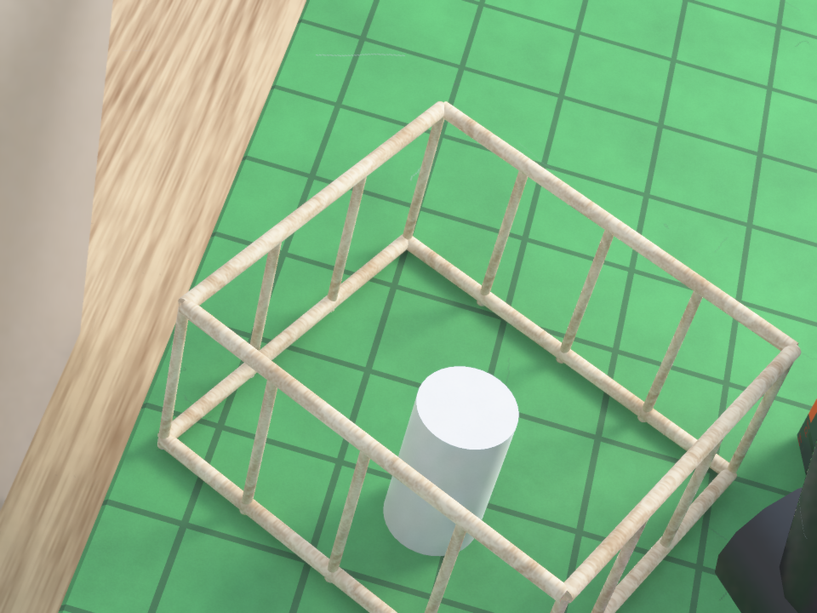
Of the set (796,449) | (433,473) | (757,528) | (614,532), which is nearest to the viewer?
(757,528)

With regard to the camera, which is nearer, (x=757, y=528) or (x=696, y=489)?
(x=757, y=528)

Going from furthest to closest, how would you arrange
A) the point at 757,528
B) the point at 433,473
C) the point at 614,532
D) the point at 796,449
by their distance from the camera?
the point at 796,449 > the point at 433,473 > the point at 614,532 > the point at 757,528

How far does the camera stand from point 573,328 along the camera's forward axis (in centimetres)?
91.1

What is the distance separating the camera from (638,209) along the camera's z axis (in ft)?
3.300

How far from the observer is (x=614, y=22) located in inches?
43.17

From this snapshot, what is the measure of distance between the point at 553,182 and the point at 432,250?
10.0 centimetres

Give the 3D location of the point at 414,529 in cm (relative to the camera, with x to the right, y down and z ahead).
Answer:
(0.3, 9.2, 83.7)

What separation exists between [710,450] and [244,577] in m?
0.195

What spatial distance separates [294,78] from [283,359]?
0.183 metres

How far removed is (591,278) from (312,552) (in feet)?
0.572

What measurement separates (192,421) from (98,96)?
2.735 ft

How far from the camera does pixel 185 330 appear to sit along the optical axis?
800mm

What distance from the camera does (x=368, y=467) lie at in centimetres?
87.1

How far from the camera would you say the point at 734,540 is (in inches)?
27.09

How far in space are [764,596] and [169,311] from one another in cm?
130.9

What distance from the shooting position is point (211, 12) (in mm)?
2225

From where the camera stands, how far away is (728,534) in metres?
0.884

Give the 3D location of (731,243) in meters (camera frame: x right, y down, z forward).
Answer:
(0.160, -0.031, 1.002)

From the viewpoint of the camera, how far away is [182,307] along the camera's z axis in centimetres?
78.7

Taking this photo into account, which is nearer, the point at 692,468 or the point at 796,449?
the point at 692,468

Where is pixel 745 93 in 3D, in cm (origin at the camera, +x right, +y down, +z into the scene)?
(17.9, -11.4, 107.8)

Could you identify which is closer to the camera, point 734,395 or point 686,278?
point 686,278
